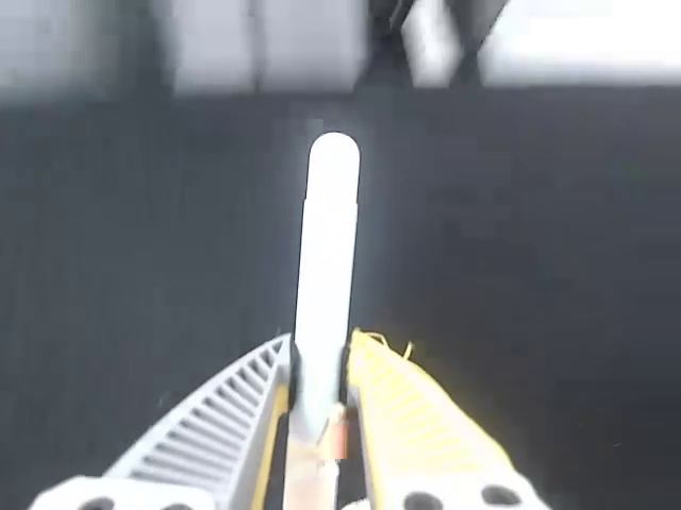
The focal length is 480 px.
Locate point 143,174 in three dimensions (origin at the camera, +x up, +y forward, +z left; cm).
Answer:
(5.2, 32.9, 12.6)

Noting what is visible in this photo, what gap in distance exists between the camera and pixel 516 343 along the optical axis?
31.8 cm

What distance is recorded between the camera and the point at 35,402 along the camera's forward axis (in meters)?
0.264

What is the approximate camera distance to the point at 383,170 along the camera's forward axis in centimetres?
35.9

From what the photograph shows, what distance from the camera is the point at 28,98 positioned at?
1.379ft

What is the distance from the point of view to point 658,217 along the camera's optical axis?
14.87 inches

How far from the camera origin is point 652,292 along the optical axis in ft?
1.146

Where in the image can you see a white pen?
(329,244)

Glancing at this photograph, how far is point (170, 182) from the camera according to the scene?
1.082ft

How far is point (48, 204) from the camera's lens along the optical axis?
311 millimetres

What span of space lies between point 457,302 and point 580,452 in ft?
0.375

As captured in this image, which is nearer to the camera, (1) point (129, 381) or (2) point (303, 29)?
(1) point (129, 381)

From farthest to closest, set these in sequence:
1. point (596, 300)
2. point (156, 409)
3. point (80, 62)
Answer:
point (80, 62)
point (596, 300)
point (156, 409)

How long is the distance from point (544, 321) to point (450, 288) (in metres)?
0.067

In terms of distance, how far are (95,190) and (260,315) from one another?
0.138 meters

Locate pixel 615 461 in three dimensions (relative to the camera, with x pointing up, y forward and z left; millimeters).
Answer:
(-128, 294, -175)

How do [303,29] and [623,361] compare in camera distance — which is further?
[303,29]

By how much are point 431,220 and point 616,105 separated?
218 millimetres
